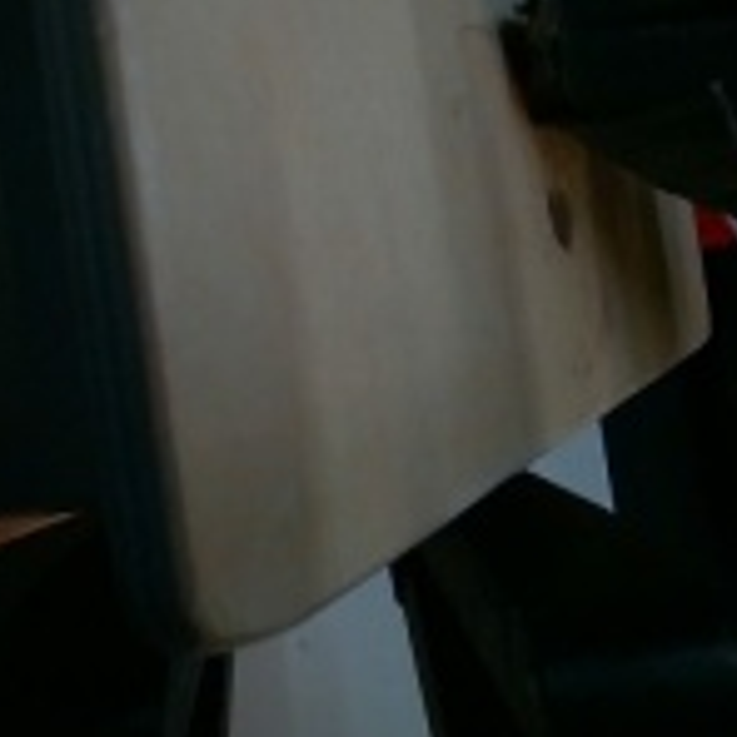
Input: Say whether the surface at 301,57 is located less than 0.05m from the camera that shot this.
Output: nope
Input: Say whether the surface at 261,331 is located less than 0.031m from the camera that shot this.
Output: nope
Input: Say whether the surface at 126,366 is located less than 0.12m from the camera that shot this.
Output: yep
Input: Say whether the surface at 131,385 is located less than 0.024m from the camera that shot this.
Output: nope
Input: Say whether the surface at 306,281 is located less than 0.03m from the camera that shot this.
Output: nope
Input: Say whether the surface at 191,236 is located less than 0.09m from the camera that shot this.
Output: yep
